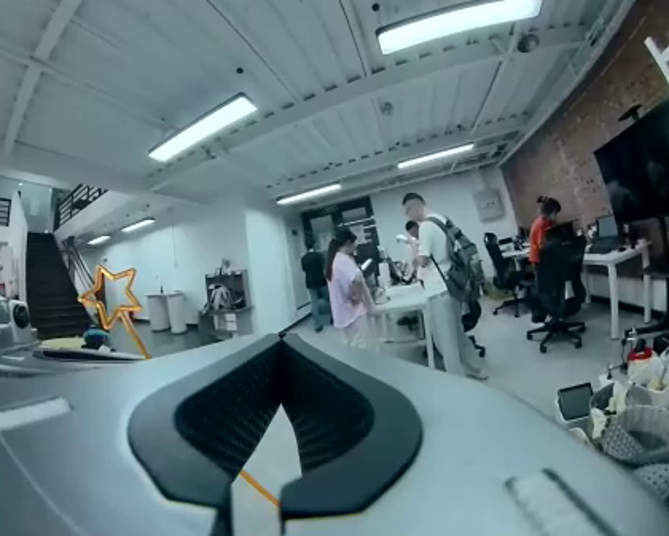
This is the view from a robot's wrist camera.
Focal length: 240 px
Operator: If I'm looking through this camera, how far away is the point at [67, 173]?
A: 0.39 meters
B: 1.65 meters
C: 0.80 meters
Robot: B
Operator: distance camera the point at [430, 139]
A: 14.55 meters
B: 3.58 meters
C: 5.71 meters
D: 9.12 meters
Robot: B
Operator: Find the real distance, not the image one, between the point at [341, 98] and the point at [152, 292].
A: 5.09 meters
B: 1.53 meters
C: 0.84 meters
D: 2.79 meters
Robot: A
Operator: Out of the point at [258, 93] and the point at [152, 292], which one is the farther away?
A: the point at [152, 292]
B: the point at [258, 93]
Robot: A
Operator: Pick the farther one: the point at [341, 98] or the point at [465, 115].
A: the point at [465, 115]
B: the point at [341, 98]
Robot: A
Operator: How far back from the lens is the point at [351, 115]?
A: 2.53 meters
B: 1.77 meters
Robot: A
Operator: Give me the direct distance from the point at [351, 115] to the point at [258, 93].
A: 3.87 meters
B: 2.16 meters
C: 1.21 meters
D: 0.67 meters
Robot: C
